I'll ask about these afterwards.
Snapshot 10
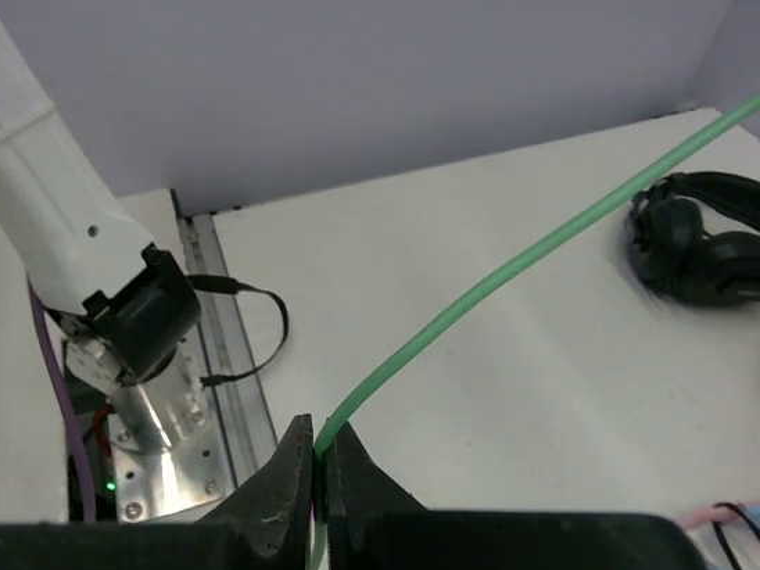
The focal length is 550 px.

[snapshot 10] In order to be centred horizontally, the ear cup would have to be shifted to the left.
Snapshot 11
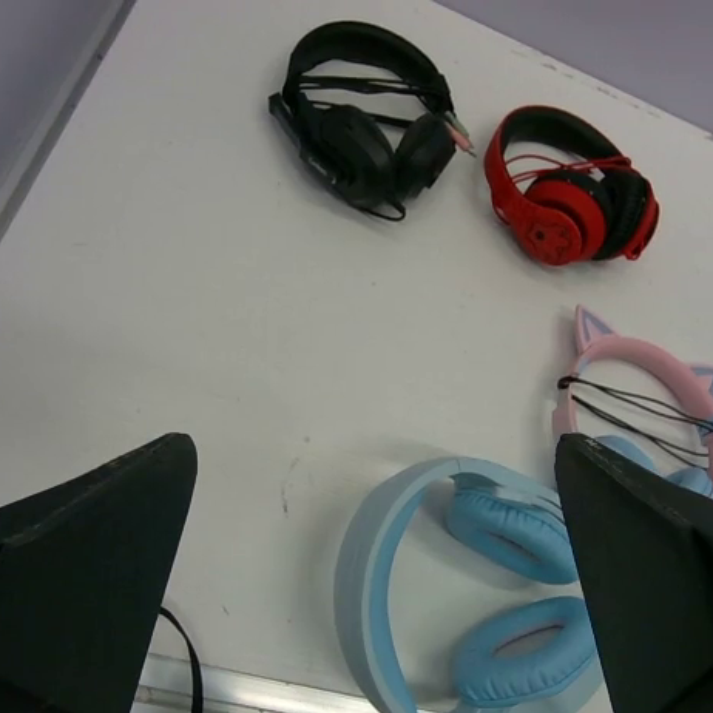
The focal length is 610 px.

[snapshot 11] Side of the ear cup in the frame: right.
